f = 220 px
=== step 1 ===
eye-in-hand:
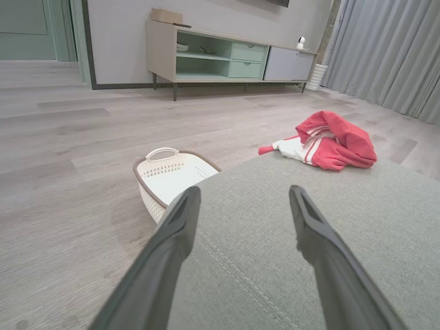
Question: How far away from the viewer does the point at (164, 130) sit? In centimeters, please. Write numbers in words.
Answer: One hundred thirty-three centimetres

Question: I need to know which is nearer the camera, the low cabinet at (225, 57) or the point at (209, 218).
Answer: The point at (209, 218)

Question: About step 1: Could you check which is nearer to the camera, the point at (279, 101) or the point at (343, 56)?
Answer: The point at (279, 101)

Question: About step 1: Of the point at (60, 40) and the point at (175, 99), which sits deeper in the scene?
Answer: The point at (60, 40)

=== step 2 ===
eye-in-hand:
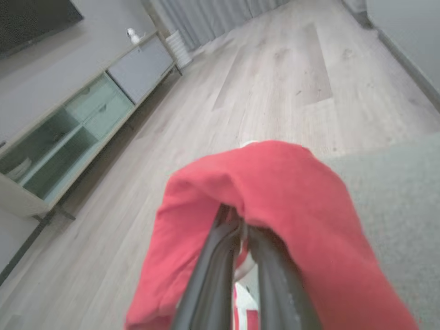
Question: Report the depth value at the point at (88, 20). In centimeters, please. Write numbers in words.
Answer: Two hundred sixteen centimetres

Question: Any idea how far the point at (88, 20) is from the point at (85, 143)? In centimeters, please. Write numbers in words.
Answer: One hundred twenty-nine centimetres

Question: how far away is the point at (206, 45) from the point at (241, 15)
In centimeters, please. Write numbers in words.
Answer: Sixty-one centimetres

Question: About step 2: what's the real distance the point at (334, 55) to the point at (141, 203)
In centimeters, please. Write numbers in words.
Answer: One hundred twenty-eight centimetres

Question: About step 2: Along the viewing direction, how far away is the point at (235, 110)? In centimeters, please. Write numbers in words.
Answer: One hundred thirty-two centimetres

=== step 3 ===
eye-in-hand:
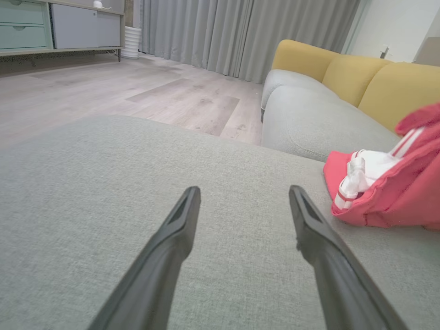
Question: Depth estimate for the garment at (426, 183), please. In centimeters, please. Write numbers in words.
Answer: Twenty-one centimetres

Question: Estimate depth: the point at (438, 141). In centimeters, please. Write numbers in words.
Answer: Twenty-one centimetres

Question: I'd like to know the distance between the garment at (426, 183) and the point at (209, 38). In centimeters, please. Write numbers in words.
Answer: Three hundred seventy-four centimetres

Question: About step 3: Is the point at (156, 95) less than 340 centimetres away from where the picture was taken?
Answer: Yep

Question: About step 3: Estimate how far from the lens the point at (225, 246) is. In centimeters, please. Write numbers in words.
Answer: Twenty-one centimetres

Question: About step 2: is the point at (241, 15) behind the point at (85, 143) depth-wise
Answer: Yep

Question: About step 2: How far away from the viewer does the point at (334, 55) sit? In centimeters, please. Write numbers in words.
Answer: One hundred eighteen centimetres

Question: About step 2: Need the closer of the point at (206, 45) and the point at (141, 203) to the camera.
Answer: The point at (141, 203)

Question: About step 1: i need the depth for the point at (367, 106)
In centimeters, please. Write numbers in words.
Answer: Two hundred eighty-four centimetres

